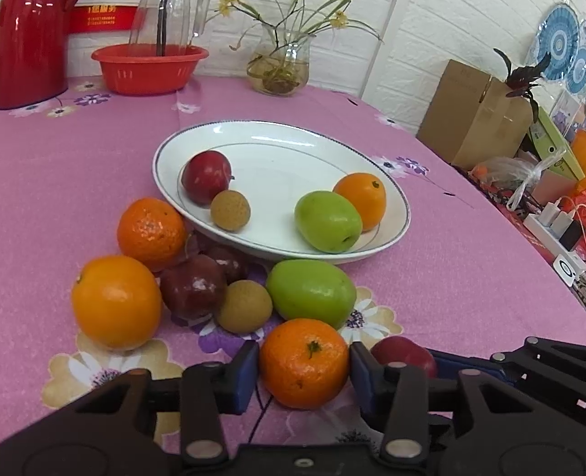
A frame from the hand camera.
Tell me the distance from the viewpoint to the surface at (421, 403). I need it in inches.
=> The camera is 3 inches from the surface at (421, 403).
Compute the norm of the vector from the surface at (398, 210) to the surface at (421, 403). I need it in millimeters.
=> About 207 millimeters apart.
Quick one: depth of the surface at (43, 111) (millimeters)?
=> Around 346 millimeters.
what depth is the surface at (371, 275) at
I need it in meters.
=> 0.23 meters from the camera.
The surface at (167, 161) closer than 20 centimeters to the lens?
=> No
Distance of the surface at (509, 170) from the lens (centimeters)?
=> 65 centimeters or so.
